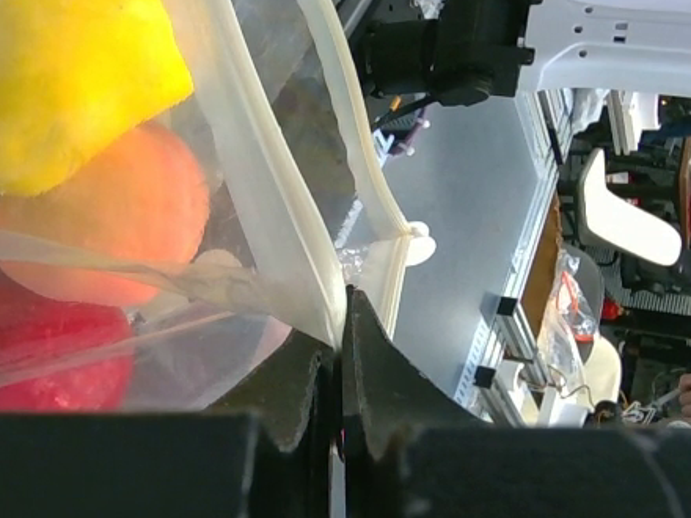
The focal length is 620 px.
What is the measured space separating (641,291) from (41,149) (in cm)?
449.7

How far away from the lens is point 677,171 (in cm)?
328.1

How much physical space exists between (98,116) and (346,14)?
367mm

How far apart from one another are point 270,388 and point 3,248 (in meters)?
0.160

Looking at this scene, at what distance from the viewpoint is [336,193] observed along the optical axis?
52.5 centimetres

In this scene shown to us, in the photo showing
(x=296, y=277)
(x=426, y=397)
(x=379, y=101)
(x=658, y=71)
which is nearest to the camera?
(x=426, y=397)

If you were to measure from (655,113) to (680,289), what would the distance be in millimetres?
3078

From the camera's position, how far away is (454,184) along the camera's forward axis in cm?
74.1

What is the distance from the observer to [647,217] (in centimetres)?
299.2

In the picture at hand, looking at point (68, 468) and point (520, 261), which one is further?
point (520, 261)

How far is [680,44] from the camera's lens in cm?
41.5

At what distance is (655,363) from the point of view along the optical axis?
16.888ft

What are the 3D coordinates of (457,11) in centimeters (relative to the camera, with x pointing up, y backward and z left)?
(18.9, -46.0, -8.6)

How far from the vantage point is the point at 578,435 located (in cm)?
3.4

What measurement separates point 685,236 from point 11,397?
379.9 cm

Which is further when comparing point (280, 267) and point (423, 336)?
point (423, 336)

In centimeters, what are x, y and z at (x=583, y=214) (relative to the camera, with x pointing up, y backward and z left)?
(22.1, -301.5, -117.0)

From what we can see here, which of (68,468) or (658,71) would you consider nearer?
(68,468)

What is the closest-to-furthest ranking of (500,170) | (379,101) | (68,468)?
(68,468), (379,101), (500,170)

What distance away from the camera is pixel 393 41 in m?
0.510

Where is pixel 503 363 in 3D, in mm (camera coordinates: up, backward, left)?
(-154, -921, -234)

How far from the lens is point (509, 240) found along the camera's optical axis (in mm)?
923

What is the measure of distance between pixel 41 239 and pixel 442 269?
0.569 metres
